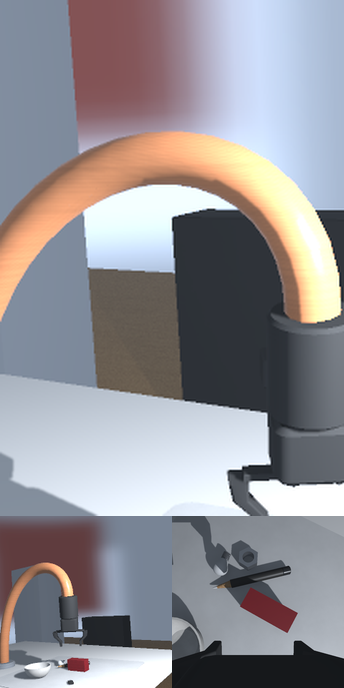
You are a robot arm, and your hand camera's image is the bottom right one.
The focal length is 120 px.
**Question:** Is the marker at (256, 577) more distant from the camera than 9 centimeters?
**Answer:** Yep

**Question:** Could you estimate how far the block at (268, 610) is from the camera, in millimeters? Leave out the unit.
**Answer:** 174

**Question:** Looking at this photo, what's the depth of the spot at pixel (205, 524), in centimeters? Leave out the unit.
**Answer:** 22.7

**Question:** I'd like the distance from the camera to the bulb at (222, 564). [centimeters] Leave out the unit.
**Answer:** 19.5

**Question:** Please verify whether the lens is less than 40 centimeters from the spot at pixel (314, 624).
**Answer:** Yep

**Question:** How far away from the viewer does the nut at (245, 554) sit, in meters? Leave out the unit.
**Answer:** 0.215

